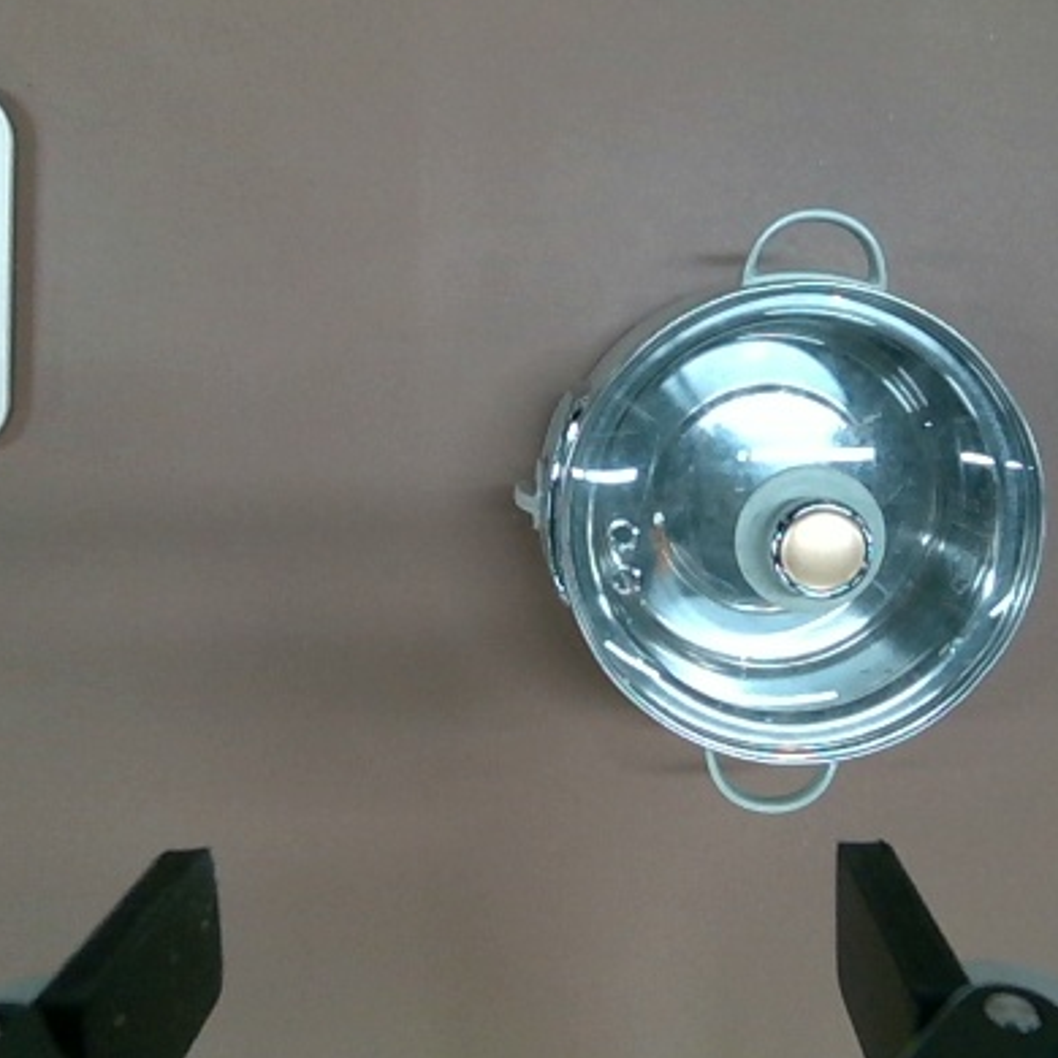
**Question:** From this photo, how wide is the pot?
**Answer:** It's about 24.4 centimetres across.

